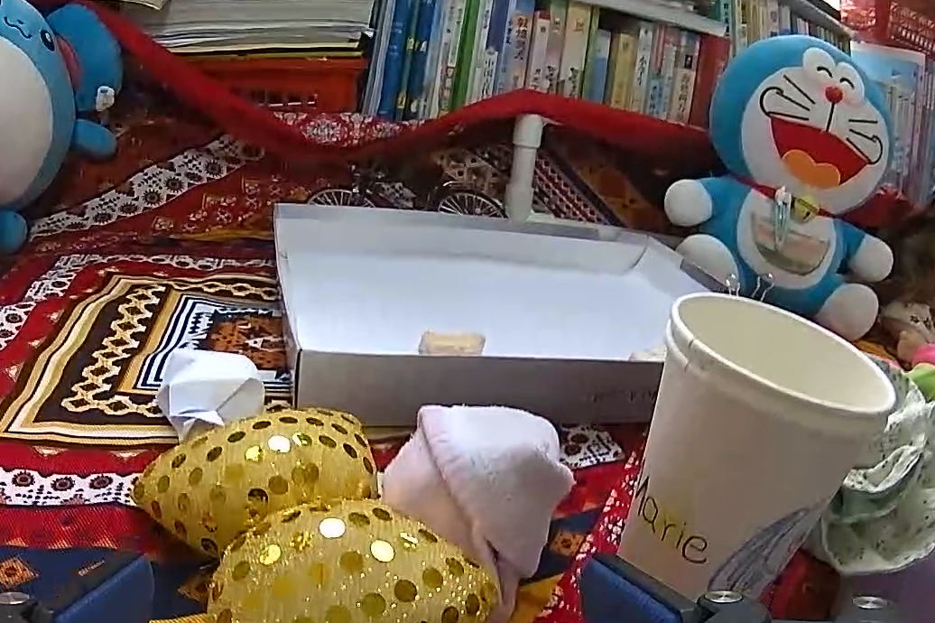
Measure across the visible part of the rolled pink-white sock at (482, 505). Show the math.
Physical size ≈ 5.3 cm
Opposite edges: (396, 455), (545, 541)
Size in the image = √((545 − 396)² + (541 − 455)²) = 172 px
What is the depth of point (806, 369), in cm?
19.0
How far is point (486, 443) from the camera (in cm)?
19.5
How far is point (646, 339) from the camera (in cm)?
39.5
